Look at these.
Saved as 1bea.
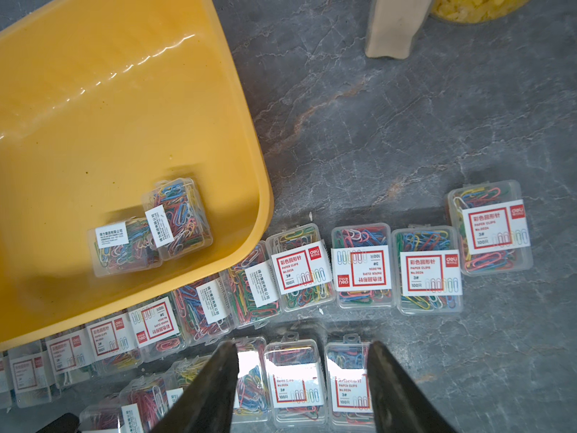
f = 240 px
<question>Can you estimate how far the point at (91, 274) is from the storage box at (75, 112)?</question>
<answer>~0.174 metres</answer>
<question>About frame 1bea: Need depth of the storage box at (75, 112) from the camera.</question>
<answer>~0.294 metres</answer>
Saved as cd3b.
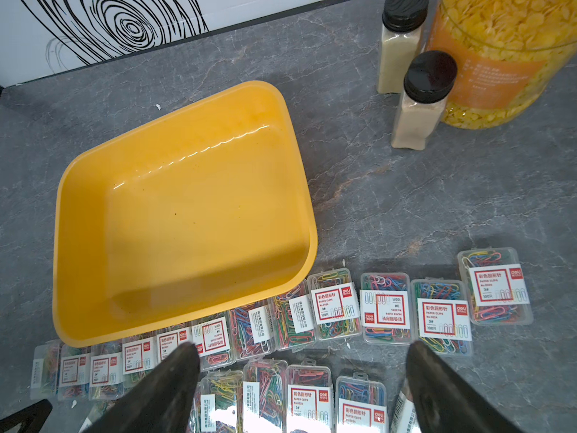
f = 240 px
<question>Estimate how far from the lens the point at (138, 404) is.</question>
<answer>~0.067 metres</answer>
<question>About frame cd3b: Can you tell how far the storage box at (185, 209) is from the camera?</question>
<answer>~0.379 metres</answer>
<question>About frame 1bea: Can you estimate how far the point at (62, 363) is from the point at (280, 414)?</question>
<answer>~0.241 metres</answer>
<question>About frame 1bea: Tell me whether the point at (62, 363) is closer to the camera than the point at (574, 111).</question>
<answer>no</answer>
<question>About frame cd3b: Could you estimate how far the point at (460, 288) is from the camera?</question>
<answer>~0.242 metres</answer>
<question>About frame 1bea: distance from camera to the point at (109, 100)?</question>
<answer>~0.285 metres</answer>
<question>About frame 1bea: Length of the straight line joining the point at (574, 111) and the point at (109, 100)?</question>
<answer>~0.460 metres</answer>
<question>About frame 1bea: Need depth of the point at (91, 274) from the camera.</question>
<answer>~0.293 metres</answer>
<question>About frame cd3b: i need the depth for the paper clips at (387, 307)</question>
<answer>~0.254 metres</answer>
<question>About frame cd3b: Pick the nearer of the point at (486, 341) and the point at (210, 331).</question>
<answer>the point at (486, 341)</answer>
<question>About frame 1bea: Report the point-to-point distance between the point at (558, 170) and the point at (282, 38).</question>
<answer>~0.283 metres</answer>
